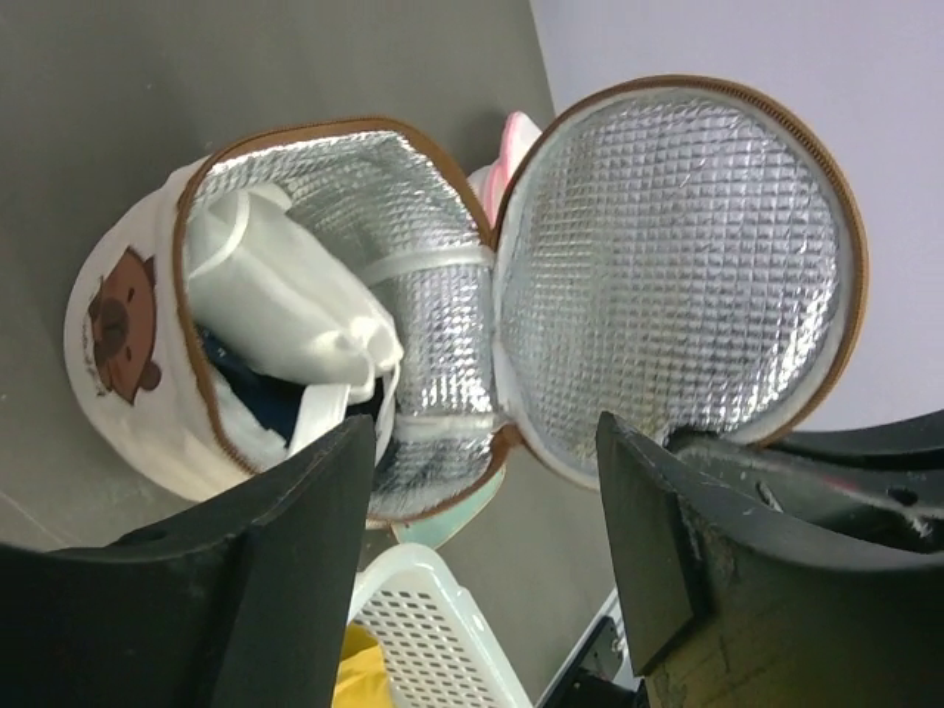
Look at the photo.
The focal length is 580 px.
How far does the bag at column 667, row 273 sit to either side of the jaws in meters? Format: JSON Count left as positive.
=> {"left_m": -0.068}
